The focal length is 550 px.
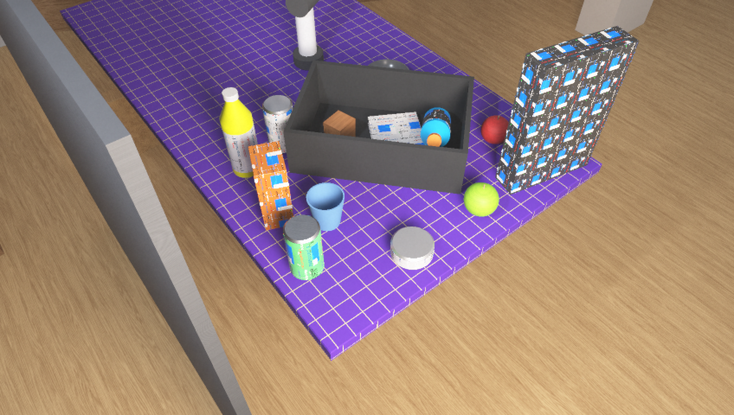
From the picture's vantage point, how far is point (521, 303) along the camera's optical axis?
2060mm

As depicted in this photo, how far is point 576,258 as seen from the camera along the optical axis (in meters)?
2.192

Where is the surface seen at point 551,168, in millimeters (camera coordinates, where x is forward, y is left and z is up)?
(1184, -397, 85)

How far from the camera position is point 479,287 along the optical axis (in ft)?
6.908

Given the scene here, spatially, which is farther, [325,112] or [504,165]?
[325,112]

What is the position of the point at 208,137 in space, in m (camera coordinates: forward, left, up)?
(1.311, 0.377, 0.168)

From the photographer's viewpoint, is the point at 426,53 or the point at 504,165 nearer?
the point at 504,165

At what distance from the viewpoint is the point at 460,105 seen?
51.99 inches

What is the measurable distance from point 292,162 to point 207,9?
779 millimetres

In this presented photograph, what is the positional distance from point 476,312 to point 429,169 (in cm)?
103.9

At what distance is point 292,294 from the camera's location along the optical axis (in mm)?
1025

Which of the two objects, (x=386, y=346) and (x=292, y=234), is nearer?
(x=292, y=234)

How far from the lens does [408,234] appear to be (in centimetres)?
107.2

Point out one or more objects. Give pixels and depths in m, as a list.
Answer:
- box [271,183]: 1.030 m
- cup [326,201]: 1.135 m
- can [277,118]: 1.189 m

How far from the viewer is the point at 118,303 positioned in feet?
6.766

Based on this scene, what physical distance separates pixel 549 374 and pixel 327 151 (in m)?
1.215

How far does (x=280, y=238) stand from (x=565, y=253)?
1.469m

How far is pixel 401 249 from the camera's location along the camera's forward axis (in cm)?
104.9
